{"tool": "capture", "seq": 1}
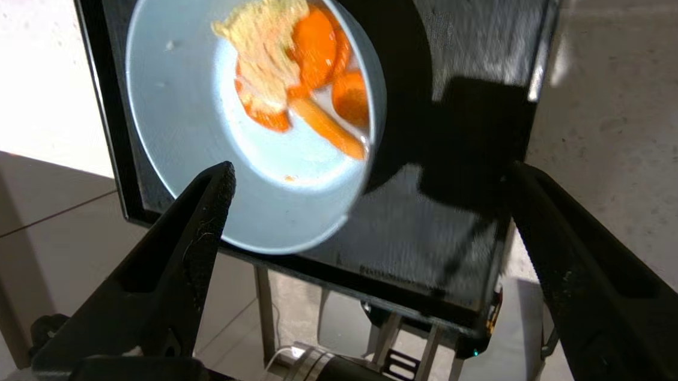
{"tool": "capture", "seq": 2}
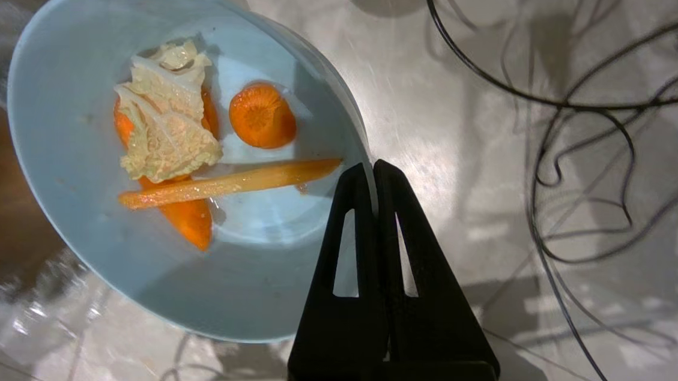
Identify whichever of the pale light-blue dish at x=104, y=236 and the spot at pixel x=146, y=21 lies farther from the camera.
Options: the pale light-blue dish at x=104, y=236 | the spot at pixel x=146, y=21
the pale light-blue dish at x=104, y=236
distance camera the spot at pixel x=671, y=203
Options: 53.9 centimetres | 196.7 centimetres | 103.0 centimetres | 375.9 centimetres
53.9 centimetres
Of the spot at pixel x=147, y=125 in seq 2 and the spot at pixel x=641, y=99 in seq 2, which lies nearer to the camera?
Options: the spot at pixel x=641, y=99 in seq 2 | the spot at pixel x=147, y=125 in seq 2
the spot at pixel x=147, y=125 in seq 2
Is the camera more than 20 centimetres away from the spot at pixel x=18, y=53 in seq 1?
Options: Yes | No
Yes
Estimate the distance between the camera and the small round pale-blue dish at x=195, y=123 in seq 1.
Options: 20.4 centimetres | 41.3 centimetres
20.4 centimetres
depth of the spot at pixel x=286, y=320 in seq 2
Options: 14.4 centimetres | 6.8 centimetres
14.4 centimetres
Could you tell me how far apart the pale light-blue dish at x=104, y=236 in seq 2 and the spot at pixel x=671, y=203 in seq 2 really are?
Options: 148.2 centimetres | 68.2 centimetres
68.2 centimetres
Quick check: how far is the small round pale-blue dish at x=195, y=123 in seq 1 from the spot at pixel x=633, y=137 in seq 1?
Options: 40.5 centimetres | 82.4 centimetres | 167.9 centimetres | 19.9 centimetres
19.9 centimetres
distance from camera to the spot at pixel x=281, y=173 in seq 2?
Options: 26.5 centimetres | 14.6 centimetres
14.6 centimetres
